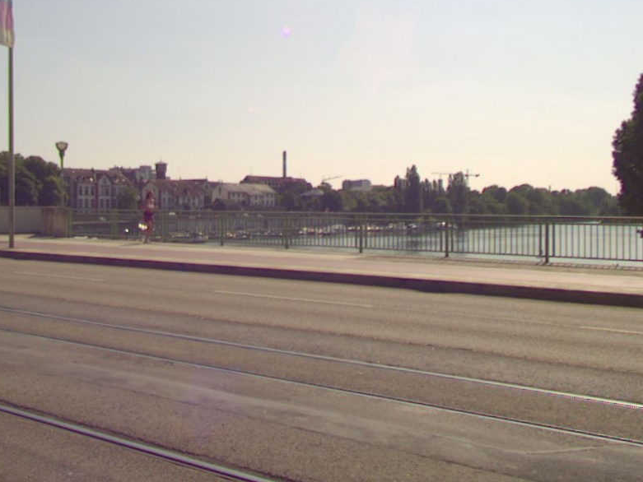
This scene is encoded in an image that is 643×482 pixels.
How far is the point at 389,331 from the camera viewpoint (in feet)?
32.6

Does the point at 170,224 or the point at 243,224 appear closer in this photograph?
the point at 243,224

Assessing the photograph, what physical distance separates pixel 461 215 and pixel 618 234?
11.7 ft

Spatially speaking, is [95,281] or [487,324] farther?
[95,281]

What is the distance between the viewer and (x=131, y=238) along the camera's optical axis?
86.7 ft

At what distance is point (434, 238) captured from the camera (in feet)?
70.1

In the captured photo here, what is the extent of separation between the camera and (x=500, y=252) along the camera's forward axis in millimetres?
20311

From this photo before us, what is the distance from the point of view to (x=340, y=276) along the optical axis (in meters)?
16.6

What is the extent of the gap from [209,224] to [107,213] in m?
4.56

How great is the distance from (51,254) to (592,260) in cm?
1369

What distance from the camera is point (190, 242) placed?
84.5ft

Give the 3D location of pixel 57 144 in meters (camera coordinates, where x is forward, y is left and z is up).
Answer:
(28.90, 9.63, 3.41)

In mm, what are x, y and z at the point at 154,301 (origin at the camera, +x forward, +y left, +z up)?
(12393, 2552, -904)

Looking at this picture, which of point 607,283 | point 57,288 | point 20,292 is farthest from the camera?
point 607,283

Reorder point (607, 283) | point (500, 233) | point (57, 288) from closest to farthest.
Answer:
point (57, 288), point (607, 283), point (500, 233)

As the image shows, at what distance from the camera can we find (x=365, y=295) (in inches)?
569

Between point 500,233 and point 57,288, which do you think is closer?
point 57,288

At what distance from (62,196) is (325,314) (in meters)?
20.4

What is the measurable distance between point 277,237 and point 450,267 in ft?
23.0

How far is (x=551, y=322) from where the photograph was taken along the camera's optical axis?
1145cm

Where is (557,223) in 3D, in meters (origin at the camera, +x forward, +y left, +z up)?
(19.77, -5.31, 0.43)

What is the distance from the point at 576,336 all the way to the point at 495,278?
614cm

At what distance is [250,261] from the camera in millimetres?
19697
